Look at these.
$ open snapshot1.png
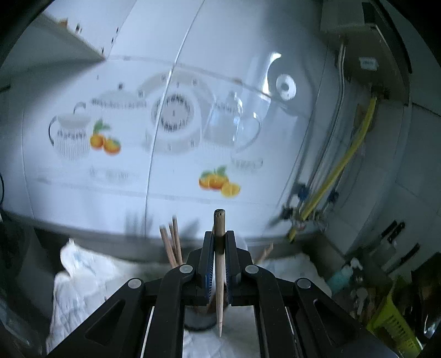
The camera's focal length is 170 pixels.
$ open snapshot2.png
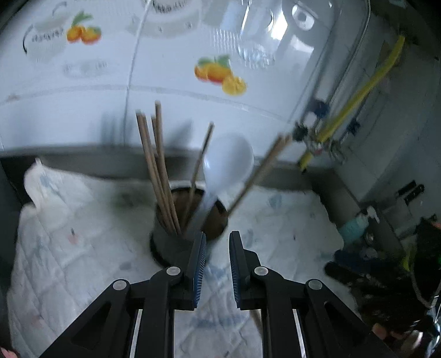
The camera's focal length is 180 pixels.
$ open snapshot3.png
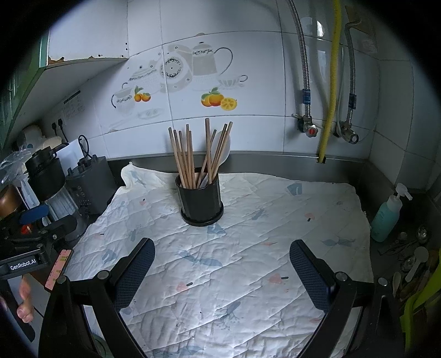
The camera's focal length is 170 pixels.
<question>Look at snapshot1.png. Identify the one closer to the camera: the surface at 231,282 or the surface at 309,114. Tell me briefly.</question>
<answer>the surface at 231,282</answer>
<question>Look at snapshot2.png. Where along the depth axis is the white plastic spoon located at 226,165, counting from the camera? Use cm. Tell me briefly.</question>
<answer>27.4 cm, roughly.</answer>
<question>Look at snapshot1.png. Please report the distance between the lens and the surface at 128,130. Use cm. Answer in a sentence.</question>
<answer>I'd estimate 24.7 cm.</answer>
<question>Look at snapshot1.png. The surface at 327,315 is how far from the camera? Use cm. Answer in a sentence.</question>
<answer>The camera is 4.6 cm from the surface at 327,315.</answer>
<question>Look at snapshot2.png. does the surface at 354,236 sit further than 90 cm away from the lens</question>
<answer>no</answer>
